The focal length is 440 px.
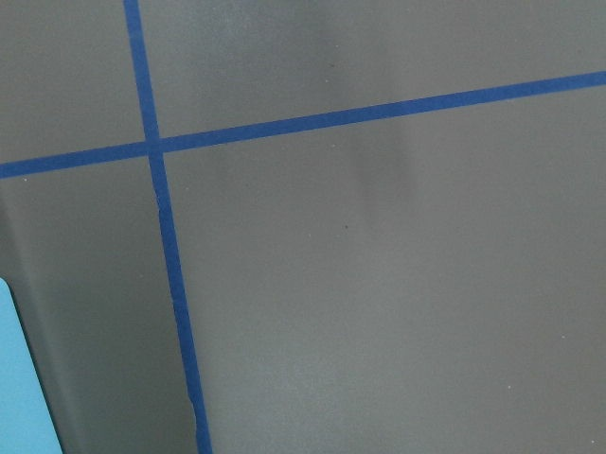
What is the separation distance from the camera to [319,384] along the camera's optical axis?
12.51 inches

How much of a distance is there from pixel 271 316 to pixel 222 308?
3.5 centimetres

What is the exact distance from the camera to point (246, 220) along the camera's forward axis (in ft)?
1.022

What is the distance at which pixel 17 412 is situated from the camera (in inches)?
10.47

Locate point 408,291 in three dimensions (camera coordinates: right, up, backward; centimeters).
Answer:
(7.7, -4.9, -31.9)

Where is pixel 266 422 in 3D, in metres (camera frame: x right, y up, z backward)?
(-0.027, -0.143, -0.316)

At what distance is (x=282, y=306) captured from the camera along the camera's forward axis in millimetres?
315

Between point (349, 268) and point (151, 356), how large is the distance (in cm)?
15.5

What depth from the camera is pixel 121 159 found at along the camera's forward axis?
30.5 centimetres

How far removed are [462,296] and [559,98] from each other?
16.3 cm

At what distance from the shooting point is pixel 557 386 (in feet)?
1.075

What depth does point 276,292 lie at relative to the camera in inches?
12.37

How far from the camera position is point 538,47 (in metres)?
0.320

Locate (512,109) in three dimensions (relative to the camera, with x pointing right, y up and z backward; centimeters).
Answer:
(15.4, 8.5, -32.0)

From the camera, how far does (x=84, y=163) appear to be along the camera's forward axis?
30.4 centimetres

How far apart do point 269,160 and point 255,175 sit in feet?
0.049

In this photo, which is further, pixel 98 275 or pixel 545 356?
pixel 545 356

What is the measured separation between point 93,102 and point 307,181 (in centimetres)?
15.8

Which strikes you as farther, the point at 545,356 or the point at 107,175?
the point at 545,356

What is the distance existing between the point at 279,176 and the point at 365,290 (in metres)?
0.103
